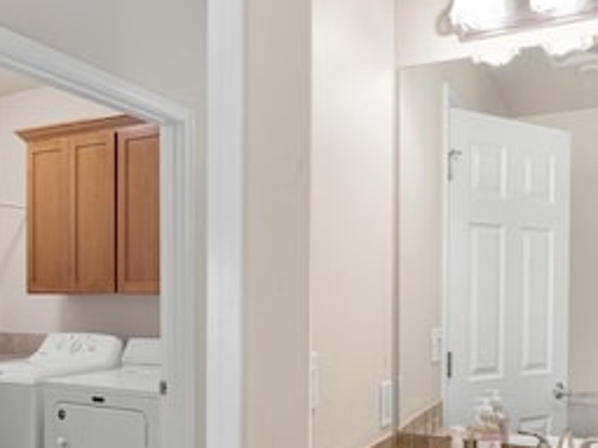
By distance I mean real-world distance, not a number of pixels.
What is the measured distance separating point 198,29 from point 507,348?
5.48 feet

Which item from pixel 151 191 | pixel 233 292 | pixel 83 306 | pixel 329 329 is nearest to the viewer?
pixel 233 292

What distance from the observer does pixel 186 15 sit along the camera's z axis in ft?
8.00

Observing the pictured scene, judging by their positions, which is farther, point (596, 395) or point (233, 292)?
point (596, 395)

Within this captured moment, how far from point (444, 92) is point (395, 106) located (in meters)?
0.14

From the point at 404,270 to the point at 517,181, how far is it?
38 centimetres

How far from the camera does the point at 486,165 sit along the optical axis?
5.59 ft

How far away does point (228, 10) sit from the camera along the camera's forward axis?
852 mm

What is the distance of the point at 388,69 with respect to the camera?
172 centimetres

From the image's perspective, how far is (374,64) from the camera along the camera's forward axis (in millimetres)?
1640

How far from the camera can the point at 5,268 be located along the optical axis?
3.81 meters

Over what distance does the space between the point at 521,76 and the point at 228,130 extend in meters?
1.09

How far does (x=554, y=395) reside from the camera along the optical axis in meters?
1.57

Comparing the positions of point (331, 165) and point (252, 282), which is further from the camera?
point (331, 165)

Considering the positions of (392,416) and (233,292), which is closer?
(233,292)

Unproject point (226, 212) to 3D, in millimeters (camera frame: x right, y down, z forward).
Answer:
(-95, -11, 823)

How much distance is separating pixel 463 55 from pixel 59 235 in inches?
91.2

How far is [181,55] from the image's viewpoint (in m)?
2.41

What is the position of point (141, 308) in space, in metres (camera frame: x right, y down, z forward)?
(-0.82, 0.46, 3.23)

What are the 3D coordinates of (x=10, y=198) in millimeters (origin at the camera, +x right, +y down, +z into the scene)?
(-1714, -132, 3774)

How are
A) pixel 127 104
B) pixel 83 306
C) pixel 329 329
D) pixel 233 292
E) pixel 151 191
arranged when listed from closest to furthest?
pixel 233 292 → pixel 329 329 → pixel 127 104 → pixel 151 191 → pixel 83 306

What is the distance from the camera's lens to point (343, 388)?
1.42 metres

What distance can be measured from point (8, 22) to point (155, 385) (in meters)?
1.39
